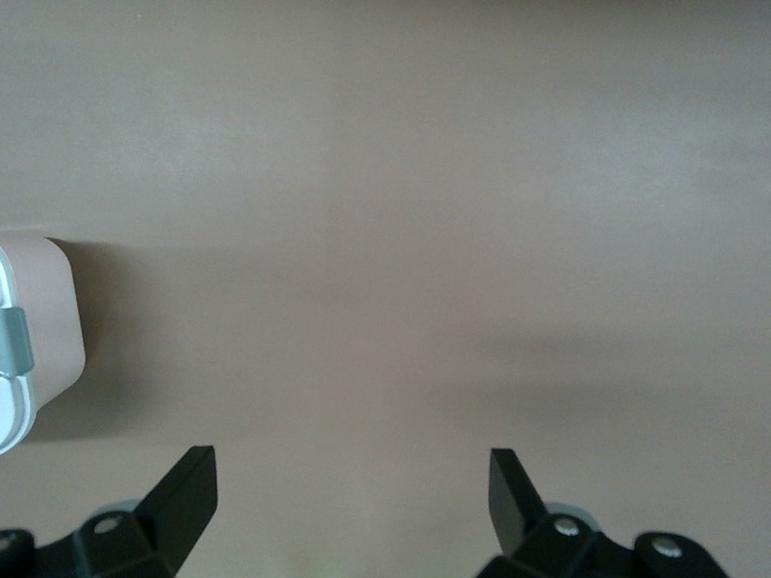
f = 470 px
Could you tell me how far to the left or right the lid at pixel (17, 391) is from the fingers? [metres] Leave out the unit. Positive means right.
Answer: -0.345
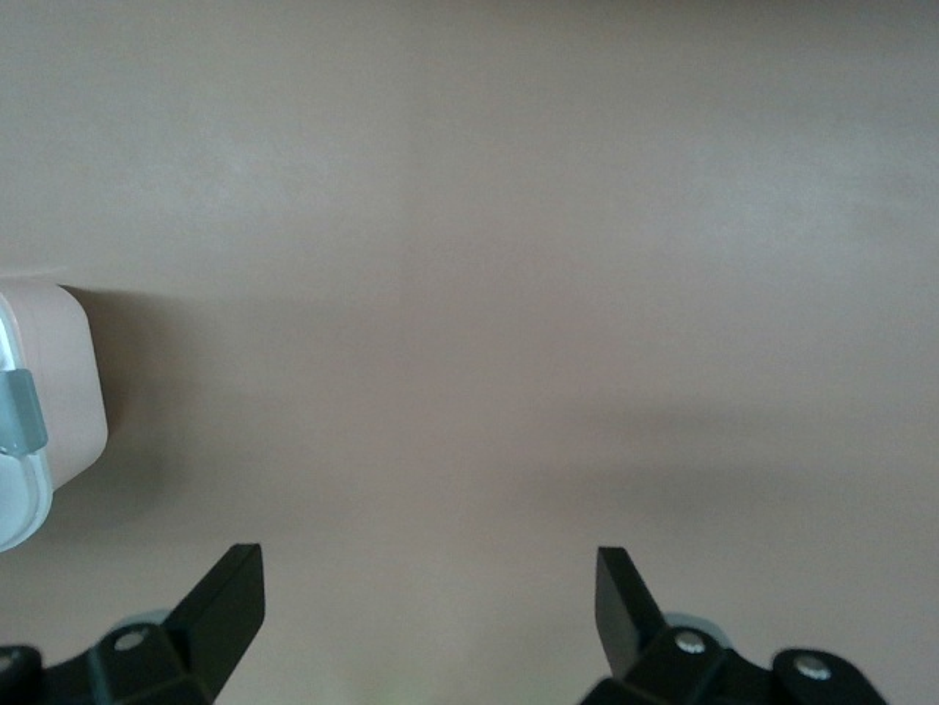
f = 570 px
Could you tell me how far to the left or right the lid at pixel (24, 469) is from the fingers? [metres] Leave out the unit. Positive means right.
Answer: -0.342
